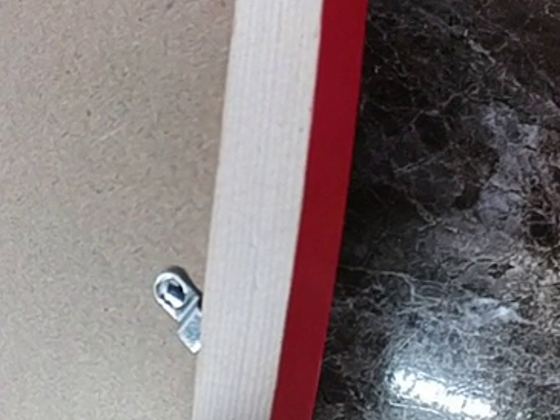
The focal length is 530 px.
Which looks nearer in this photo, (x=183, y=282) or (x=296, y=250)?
(x=296, y=250)

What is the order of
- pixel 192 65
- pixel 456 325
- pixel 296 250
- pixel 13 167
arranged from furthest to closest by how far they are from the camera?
pixel 456 325
pixel 13 167
pixel 192 65
pixel 296 250

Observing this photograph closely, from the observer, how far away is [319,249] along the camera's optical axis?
0.269 ft

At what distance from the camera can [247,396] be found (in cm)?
7.7

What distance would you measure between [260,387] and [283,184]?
0.03 metres

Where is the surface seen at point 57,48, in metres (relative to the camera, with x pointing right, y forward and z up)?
(-0.053, 0.115, 0.039)

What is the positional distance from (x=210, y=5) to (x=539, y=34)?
0.09 m

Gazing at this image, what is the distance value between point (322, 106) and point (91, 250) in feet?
0.21

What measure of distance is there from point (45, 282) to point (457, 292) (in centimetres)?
11.2

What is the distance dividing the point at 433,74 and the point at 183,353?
0.10 metres

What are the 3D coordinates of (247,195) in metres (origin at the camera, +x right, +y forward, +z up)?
(-0.005, 0.077, 0.002)

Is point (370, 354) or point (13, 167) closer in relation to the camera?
point (13, 167)

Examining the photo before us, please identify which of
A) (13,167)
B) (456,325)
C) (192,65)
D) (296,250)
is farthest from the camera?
(456,325)

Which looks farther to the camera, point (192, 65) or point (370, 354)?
point (370, 354)

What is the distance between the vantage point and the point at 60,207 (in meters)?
0.12

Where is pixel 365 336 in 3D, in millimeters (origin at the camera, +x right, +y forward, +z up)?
(27, 158, -39)

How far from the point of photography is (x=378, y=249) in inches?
5.97

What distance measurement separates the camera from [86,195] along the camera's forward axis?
0.369 ft

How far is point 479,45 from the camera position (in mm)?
129

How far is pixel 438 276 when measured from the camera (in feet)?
0.48

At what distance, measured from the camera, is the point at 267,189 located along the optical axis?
0.08 m

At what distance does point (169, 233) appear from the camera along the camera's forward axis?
104 mm

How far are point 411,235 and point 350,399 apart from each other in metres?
0.06
